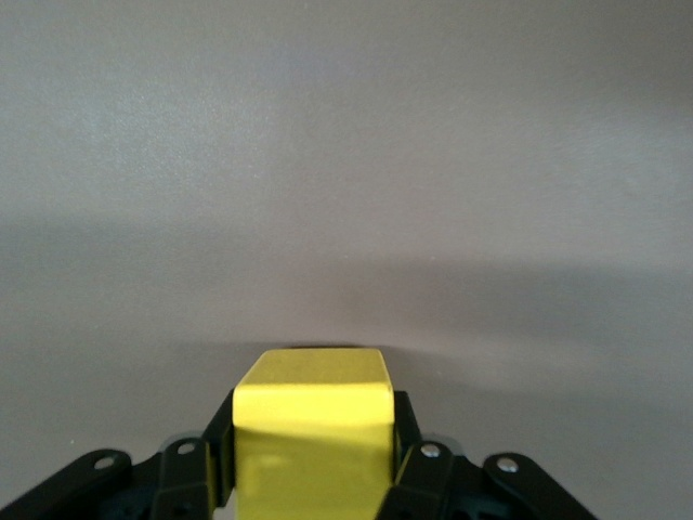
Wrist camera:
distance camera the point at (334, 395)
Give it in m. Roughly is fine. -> I'd say 0.13 m.
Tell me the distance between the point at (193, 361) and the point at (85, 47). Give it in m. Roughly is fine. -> They're about 0.15 m apart.
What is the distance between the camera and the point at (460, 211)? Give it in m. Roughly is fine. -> It's 0.18 m away.
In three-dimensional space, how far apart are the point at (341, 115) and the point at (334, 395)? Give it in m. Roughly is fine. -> Close to 0.11 m.
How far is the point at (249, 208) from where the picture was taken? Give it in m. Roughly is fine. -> I'd say 0.18 m.
